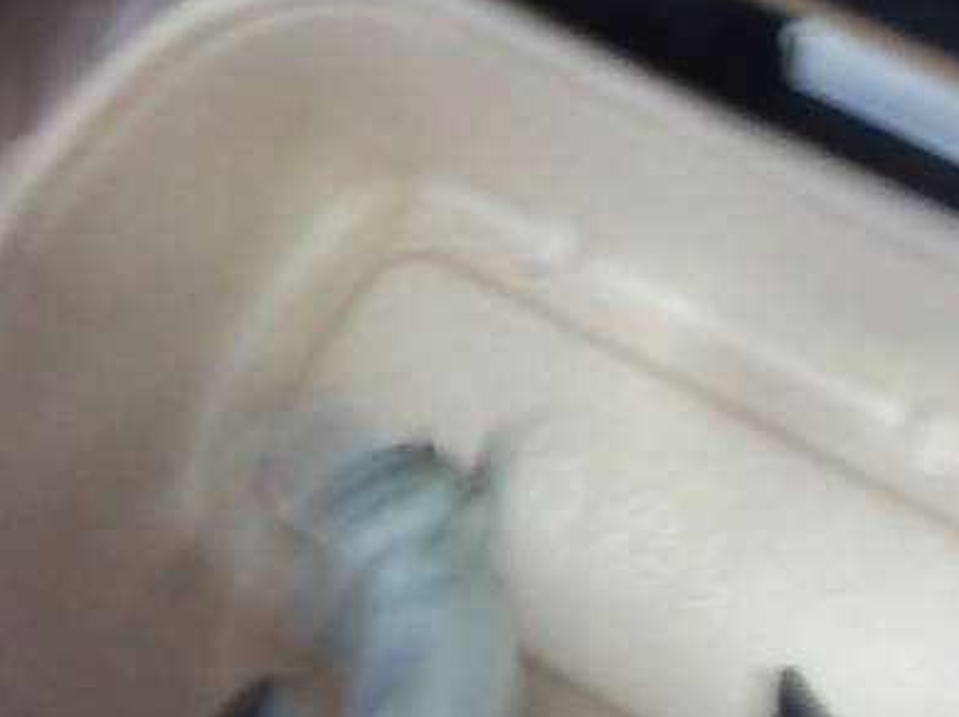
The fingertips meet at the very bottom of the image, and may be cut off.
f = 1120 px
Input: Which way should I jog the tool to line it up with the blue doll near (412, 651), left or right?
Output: Left.
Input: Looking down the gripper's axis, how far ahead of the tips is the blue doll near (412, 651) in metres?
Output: 0.058 m.
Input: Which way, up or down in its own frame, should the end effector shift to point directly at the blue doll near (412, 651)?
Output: Down.
